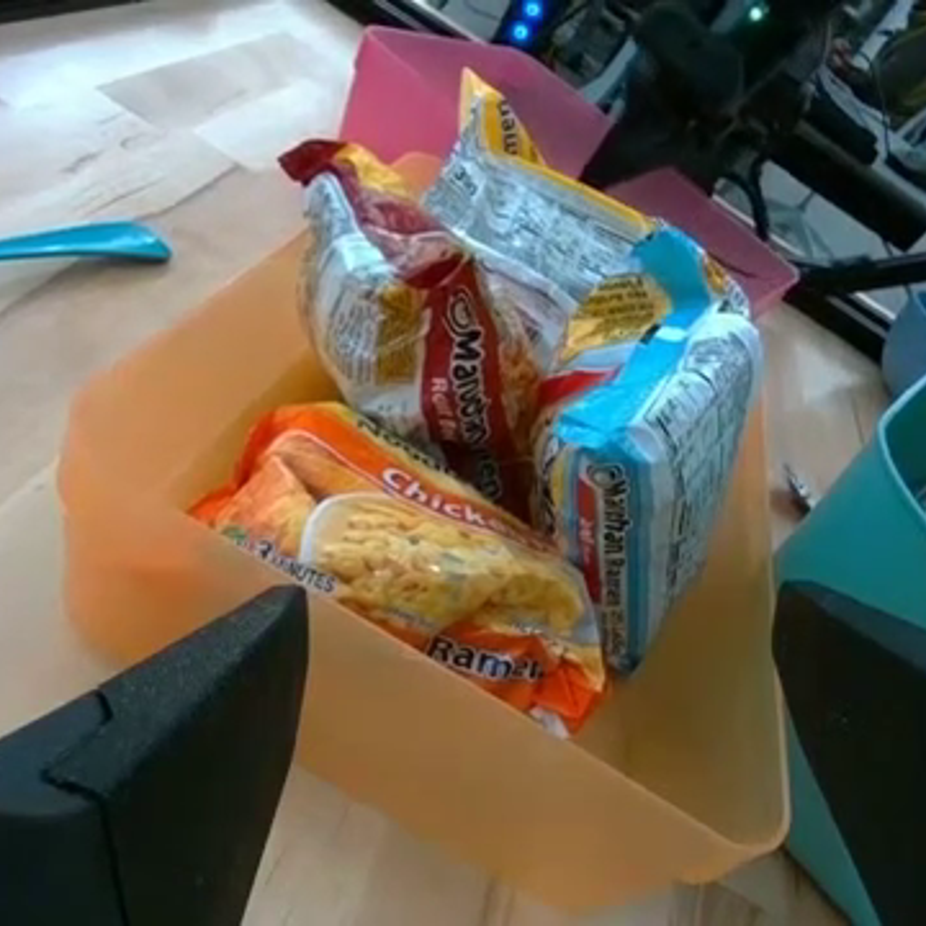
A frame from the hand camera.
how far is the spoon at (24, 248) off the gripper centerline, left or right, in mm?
165 millimeters to the left
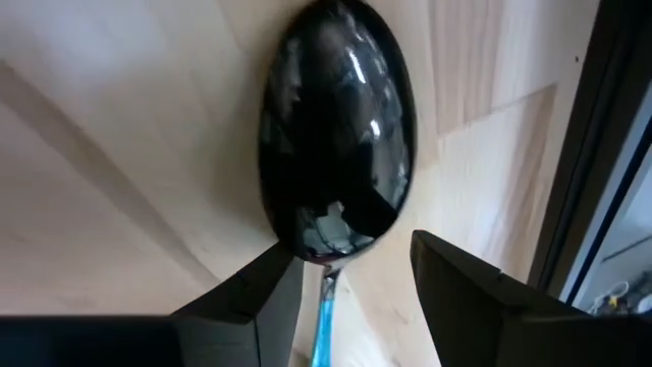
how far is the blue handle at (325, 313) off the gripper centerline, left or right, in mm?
12 millimeters to the left
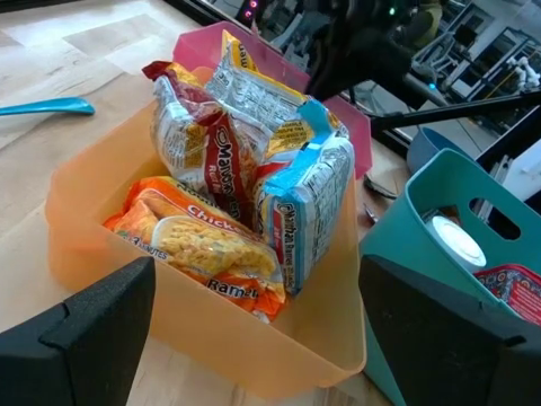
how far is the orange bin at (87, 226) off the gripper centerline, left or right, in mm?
75 millimeters to the left
